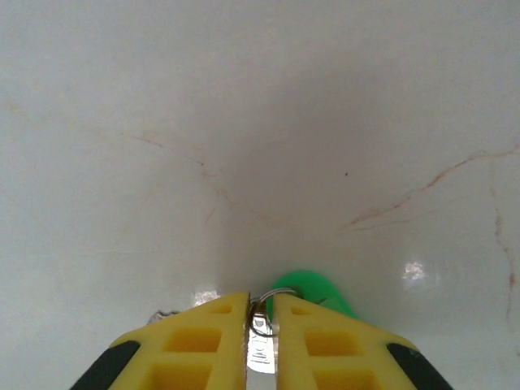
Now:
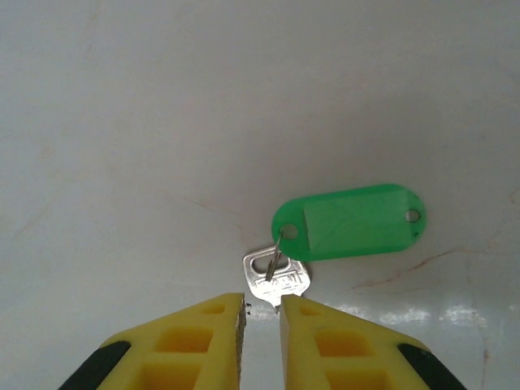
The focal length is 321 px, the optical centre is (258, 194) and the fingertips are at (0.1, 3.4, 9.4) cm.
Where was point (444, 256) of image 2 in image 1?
[464, 165]
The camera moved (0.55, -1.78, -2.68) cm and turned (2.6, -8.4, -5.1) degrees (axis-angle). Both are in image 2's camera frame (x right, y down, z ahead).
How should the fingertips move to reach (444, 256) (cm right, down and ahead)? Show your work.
In image 1: (464, 165)
Lens distortion: small
With the camera's turn undone = (464, 165) rotated by (-2.6, 8.4, 5.1) degrees = (539, 200)
Disparity in x = 539 - 444 = 95 px
Pixels from centre = 539 - 258 = 281 px
Depth = (focal length * move right - pixels from centre * move ahead) / disparity = (321 * 0.55 - 281 * (-2.68)) / 95 = (176.55 - (-753.08)) / 95 = 929.63 / 95 = 9.8 cm
Right of the camera = (x - centre x) * depth / focal length = (444 - 258) * 9.8 / 321 = 5.7 cm
Down from the camera = (y - centre y) * depth / focal length = (256 - 194) * 9.8 / 321 = 1.9 cm
From the fingertips = (right, down, depth) - fingertips = (5.7, 1.9, 9.8) - (0.1, 3.4, 9.4) = (5.6, -1.5, 0.4) cm
If I closed now, would that point be between the fingertips? no
